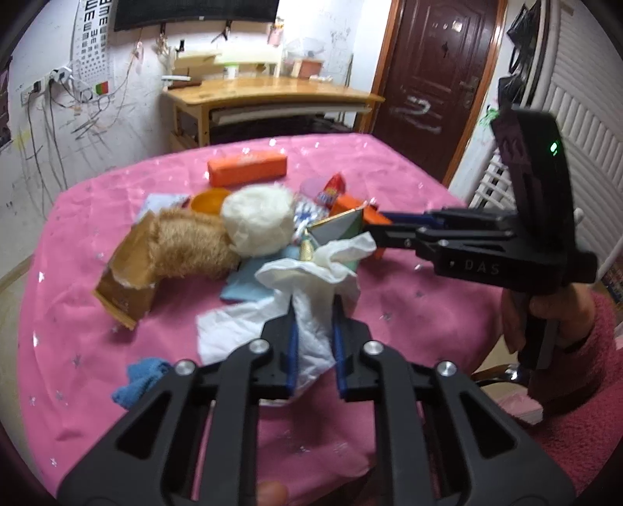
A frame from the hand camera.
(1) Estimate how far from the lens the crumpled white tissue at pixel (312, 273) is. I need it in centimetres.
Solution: 11.2 centimetres
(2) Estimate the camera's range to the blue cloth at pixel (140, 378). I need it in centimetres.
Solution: 7.9 centimetres
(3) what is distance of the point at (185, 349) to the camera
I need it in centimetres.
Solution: 11.9 centimetres
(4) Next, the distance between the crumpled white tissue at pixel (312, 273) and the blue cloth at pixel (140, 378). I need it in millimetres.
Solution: 102 millimetres
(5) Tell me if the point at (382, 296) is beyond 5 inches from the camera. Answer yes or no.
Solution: Yes
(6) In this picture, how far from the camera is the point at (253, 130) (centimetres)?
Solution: 111.5 centimetres
